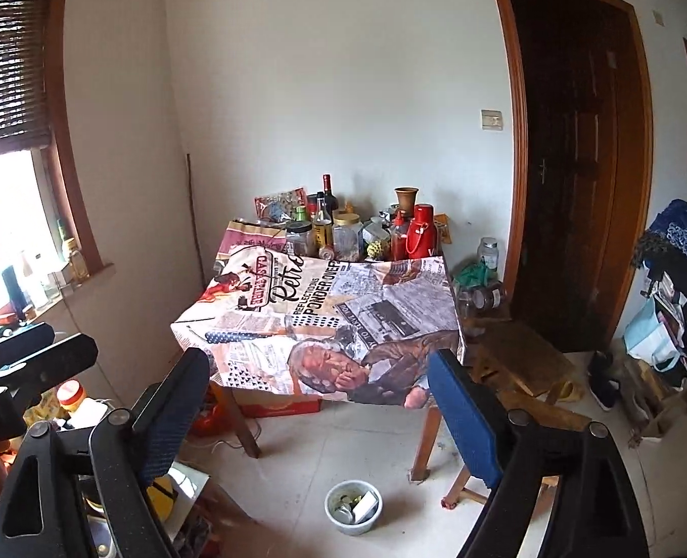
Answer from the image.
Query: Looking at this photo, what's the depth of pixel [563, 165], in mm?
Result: I'd estimate 1503mm.
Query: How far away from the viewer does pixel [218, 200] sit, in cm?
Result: Approximately 133.1cm.
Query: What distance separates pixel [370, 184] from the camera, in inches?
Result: 47.5in, roughly.
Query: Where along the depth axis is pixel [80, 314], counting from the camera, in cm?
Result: Maybe 76.0cm.
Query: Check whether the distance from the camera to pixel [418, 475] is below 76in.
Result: yes
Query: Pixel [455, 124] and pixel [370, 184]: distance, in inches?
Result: Around 16.8in, point to point.
